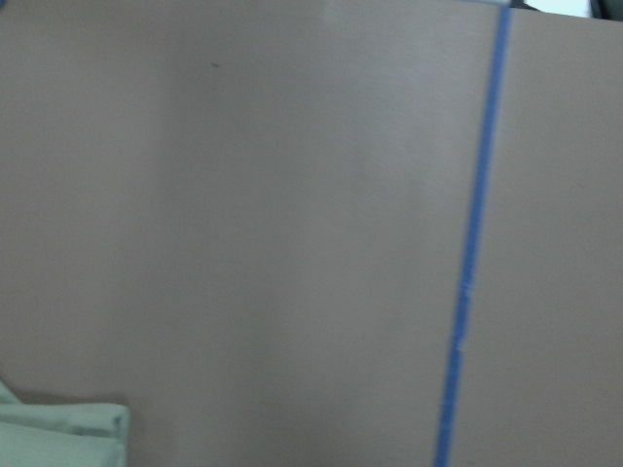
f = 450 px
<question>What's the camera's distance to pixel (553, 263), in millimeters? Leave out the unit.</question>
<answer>323</answer>
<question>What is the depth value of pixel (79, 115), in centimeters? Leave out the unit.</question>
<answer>33.5</answer>
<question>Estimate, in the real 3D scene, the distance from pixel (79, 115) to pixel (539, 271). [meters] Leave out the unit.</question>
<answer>0.356</answer>
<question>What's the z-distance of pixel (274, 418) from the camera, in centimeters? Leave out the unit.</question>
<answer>30.9</answer>
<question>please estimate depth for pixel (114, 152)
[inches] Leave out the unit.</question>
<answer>13.0</answer>
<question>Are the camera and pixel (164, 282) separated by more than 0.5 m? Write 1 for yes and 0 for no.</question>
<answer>0</answer>
